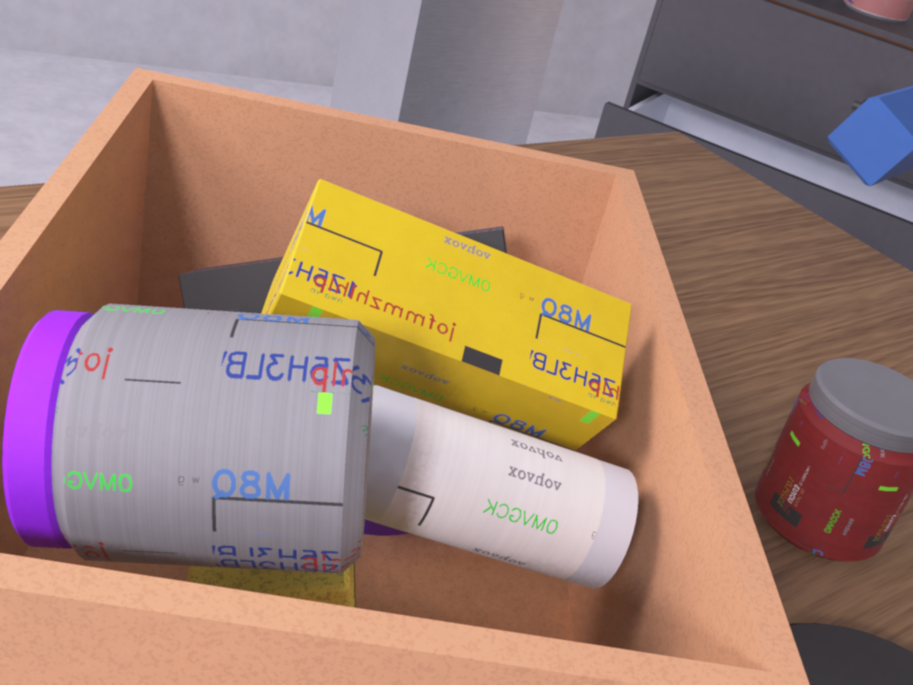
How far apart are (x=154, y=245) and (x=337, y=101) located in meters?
1.280

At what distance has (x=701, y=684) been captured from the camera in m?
0.319

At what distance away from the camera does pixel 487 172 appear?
25.41 inches

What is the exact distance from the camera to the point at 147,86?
0.605 meters

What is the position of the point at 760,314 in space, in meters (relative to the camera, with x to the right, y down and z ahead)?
(0.258, -0.024, 0.918)

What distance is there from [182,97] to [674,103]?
3.804ft

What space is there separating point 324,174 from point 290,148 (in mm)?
25

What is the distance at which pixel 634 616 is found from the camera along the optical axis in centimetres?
46.3

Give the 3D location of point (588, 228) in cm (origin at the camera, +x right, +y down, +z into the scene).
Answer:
(8.1, -7.0, 66.5)

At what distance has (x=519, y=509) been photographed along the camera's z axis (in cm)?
43.0

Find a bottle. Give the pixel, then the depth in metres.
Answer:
(497, 492), 0.428 metres

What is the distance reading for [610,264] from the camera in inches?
24.41

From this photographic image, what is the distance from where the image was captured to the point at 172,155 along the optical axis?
64.0cm

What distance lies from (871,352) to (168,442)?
72.3 cm

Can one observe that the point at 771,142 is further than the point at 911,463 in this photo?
Yes

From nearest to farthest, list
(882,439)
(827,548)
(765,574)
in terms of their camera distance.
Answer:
(765,574), (882,439), (827,548)

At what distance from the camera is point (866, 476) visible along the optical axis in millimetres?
618

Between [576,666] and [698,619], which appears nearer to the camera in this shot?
[576,666]
